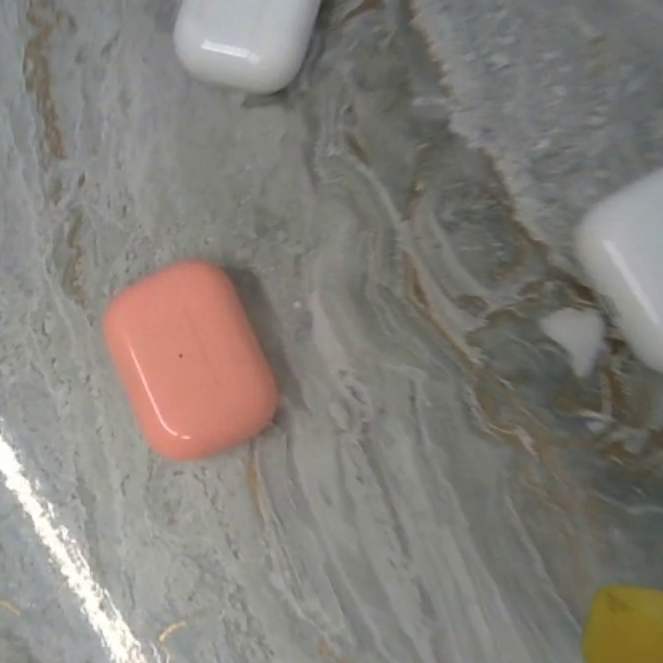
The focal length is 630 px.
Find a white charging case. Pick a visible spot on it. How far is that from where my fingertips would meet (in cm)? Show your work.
Where the fingertips would meet: at (278, 621), depth ≈ 9.4 cm
White charging case: at (239, 44), depth ≈ 19.9 cm
Forward = object depth - fingertip depth = 19.9 - 9.4 = 10.5 cm
Right of the fingertips ≈ -1.2 cm
Down from the fingertips ≈ -14.4 cm
Total distance = √(forward² + right² + down²) = √(10.5² + (-1.2)² + (-14.4)²) = 17.9 cm
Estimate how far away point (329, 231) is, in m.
0.209
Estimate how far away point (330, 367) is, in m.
0.204
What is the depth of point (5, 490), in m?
0.211
